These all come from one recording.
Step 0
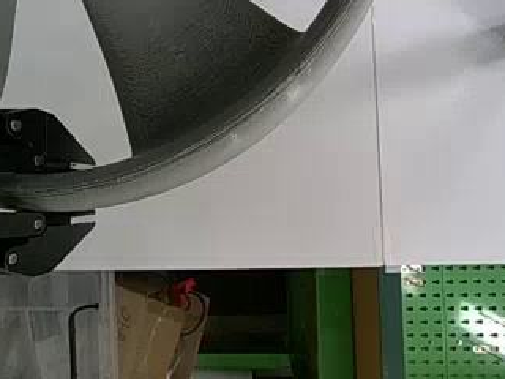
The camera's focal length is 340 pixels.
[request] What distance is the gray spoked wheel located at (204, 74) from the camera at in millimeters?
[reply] 140 millimetres, roughly.
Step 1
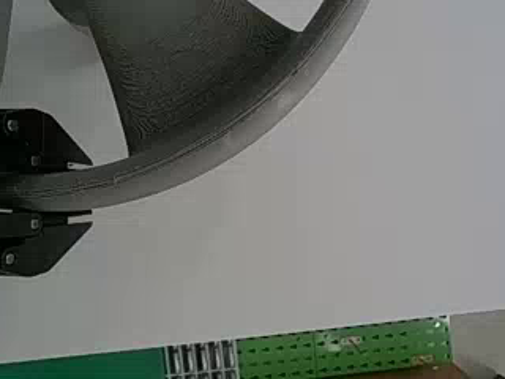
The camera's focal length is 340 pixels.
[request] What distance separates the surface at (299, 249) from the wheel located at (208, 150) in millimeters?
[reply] About 216 millimetres, straight-line.
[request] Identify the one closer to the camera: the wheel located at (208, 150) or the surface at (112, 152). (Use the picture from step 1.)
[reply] Should be the wheel located at (208, 150).
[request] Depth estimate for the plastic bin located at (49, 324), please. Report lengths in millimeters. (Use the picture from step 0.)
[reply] 777 millimetres from the camera.
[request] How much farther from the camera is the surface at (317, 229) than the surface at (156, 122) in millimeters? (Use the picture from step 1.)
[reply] It's 176 millimetres farther away.
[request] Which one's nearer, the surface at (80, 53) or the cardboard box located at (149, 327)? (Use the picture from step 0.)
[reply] The surface at (80, 53) is closest.
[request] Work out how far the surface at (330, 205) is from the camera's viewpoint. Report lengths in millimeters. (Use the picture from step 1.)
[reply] Maybe 314 millimetres.
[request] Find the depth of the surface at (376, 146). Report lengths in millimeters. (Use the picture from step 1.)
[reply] 315 millimetres or so.
